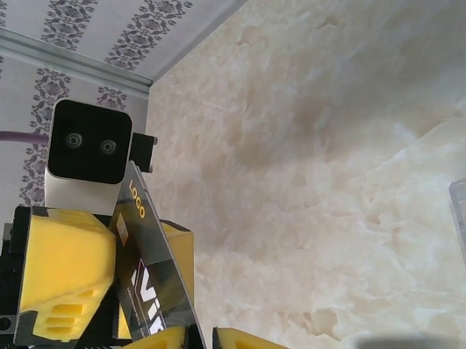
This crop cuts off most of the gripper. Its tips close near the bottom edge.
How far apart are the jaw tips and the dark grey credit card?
around 24 millimetres
